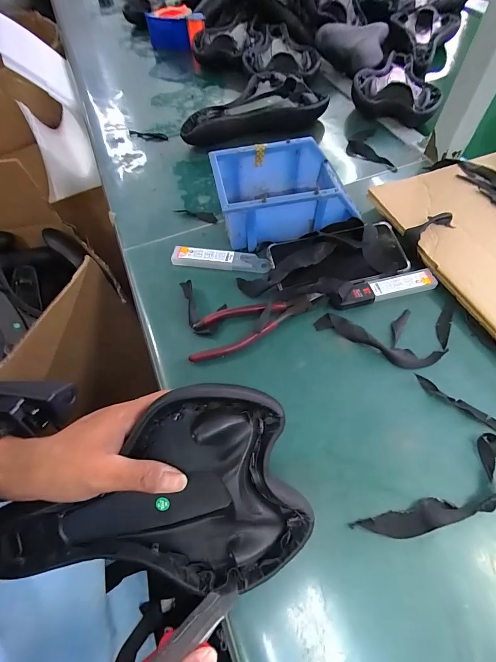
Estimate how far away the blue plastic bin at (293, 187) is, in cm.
44.3
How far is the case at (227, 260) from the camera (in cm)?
43.1
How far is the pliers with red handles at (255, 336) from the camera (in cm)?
38.7
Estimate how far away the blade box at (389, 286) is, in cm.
39.7
